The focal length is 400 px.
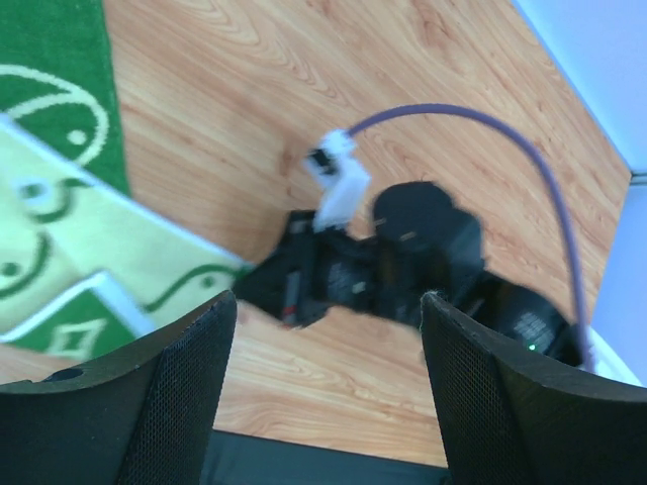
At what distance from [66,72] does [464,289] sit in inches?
13.55

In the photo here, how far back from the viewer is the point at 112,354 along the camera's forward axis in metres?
0.081

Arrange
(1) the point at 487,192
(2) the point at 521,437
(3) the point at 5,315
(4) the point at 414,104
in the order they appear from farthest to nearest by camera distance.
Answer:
(1) the point at 487,192
(4) the point at 414,104
(3) the point at 5,315
(2) the point at 521,437

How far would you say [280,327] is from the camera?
0.434m

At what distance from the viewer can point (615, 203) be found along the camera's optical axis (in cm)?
86.5

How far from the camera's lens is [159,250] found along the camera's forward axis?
35.8cm

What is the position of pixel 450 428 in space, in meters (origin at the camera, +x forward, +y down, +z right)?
(0.106, 0.050, 0.032)

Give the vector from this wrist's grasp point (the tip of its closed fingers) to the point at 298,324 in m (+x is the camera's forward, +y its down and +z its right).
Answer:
(0.182, 0.046, -0.025)

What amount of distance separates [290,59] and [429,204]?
0.259 metres

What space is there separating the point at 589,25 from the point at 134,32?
2.206 ft

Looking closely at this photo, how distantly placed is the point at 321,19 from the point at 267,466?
0.497 meters

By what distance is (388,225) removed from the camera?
244mm

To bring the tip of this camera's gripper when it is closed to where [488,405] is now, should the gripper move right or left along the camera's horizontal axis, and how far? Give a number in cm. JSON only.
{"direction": "right", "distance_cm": 3.4}

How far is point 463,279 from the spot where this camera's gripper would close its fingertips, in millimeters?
136

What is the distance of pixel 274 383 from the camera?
0.434 metres

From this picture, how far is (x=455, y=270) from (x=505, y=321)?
57mm

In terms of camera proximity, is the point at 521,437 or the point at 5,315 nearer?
the point at 521,437

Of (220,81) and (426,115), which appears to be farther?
(426,115)

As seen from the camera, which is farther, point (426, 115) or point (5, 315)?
point (426, 115)

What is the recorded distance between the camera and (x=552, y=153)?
706 mm

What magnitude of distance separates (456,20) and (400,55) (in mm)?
124

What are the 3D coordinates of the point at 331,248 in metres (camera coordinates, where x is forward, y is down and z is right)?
(0.331, 0.002, 0.001)

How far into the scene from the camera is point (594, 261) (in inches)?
32.78

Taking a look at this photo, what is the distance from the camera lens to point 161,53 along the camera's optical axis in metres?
0.345

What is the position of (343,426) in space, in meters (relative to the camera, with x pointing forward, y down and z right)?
(0.492, 0.228, 0.016)

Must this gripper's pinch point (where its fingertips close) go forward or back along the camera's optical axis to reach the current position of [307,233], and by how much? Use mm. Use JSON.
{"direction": "forward", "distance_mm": 174}

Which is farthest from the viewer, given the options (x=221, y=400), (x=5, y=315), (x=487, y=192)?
(x=487, y=192)
